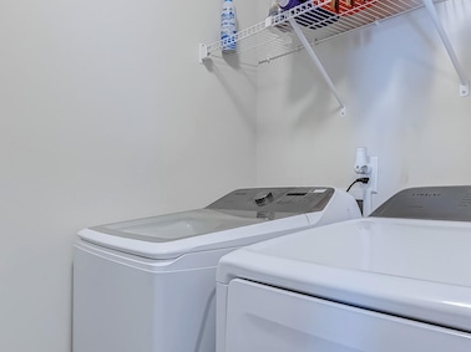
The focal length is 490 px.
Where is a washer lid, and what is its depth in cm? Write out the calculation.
Location: (213, 223)
Edge pixels: (81, 238), (330, 198)
Apparent size = √((330 - 81)² + (238 - 198)²) = 252 px
Physical size ≈ 70.1 cm
Depth = focal length · physical size / apparent size = 490 · 70.1 / 252 = 136.3 cm
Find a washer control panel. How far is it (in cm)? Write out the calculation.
Location: (275, 200)
Edge pixels: (207, 207), (333, 195)
Apparent size = √((333 - 207)² + (207 - 195)²) = 127 px
Physical size ≈ 40.1 cm
Depth = focal length · physical size / apparent size = 490 · 40.1 / 127 = 154.7 cm
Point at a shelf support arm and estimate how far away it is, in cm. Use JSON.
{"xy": [440, 27], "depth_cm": 134.4}
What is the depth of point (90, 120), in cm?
160.4
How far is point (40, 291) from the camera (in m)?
1.493
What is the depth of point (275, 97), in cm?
201.6
